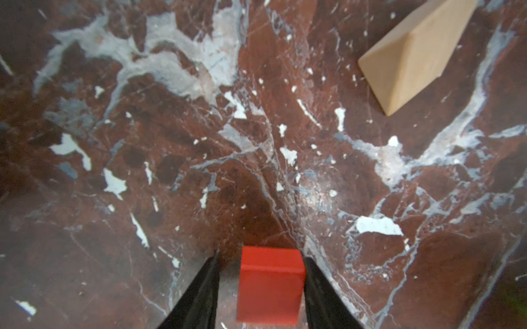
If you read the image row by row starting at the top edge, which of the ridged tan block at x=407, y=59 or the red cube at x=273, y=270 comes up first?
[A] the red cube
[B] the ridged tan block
B
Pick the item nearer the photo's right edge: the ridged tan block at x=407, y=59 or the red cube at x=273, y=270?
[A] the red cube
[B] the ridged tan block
B
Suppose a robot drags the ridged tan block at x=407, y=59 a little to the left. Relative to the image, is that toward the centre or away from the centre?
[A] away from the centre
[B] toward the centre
B
